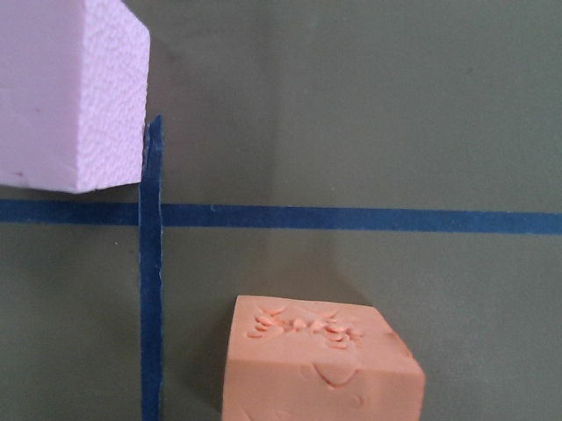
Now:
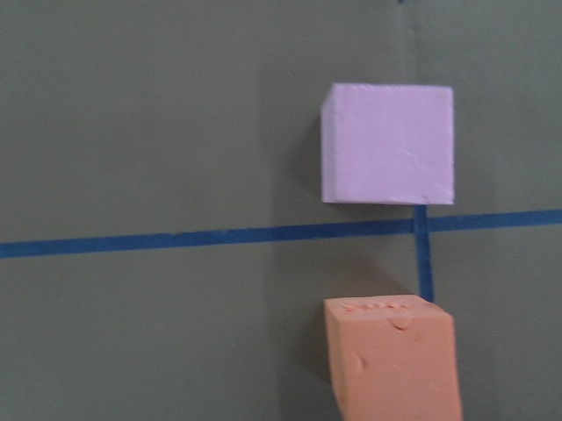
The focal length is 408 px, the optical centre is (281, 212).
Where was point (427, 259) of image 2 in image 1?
[156, 267]
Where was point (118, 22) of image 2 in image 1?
out of view
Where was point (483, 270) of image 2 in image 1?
[244, 291]
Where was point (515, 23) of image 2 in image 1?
out of view
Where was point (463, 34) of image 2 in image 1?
out of view
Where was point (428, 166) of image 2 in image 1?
[30, 114]
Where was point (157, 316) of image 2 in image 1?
out of view
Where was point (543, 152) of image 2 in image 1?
[358, 115]
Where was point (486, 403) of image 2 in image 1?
out of view
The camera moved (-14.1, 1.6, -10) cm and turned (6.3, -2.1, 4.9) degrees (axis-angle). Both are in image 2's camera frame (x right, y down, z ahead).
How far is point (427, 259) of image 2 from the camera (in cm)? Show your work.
In image 1: (156, 267)
Lens distortion: small
Corrected for the turn = (156, 267) rotated by (-6.3, 2.1, -4.9) degrees = (177, 323)
Shift in x = 177 - 427 = -250 px
Pixels from centre = 177 - 281 = -104 px
Depth = (focal length · move right - pixels from centre · move ahead) / shift = (408 · (-14.1) - (-104) · (-10)) / (-250) = (-5752.8 - 1040) / (-250) = -6792.8 / (-250) = 27.2 cm
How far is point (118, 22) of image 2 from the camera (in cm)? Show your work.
In image 1: out of view, so can't triangulate
Depth by eye ≈ 26.2 cm
